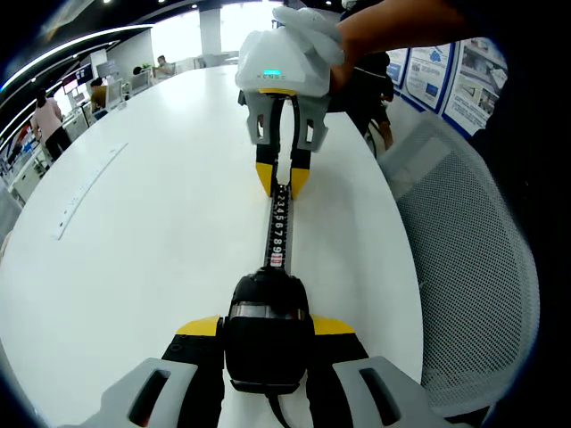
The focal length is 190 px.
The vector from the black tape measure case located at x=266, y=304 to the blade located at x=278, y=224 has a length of 12.8 centimetres.
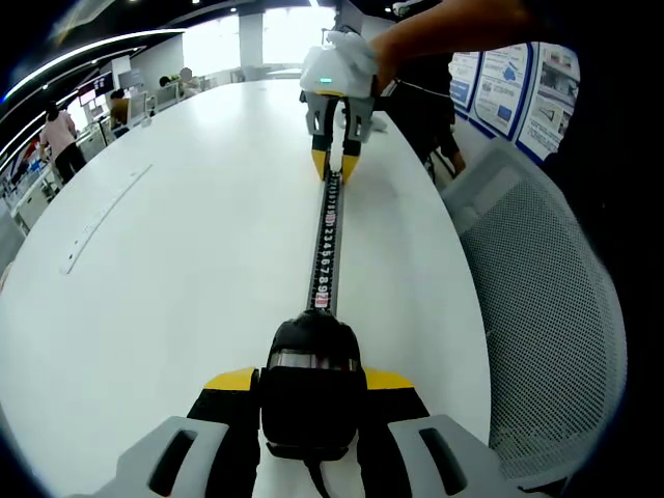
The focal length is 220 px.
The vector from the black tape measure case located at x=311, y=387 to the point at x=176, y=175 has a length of 40.1 centimetres.
